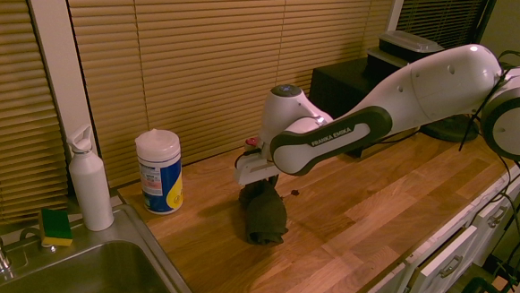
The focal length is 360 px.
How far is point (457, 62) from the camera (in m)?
0.553
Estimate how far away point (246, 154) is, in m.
0.854
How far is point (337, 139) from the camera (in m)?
0.658
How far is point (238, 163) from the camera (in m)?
0.863
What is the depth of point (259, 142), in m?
0.872
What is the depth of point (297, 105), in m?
0.774
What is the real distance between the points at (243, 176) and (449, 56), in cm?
50.4
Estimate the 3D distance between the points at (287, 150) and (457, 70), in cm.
31.7
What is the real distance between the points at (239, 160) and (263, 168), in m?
0.075
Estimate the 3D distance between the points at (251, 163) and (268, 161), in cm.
4.9
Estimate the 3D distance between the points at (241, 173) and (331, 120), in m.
0.249
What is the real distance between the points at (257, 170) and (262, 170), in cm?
1.7
